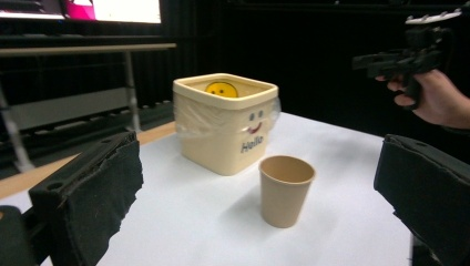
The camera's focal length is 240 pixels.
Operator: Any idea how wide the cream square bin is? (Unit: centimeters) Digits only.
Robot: 19.6
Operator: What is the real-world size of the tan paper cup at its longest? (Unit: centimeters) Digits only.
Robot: 10.0
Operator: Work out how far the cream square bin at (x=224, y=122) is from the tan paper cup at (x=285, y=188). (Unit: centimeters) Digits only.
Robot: 15.4
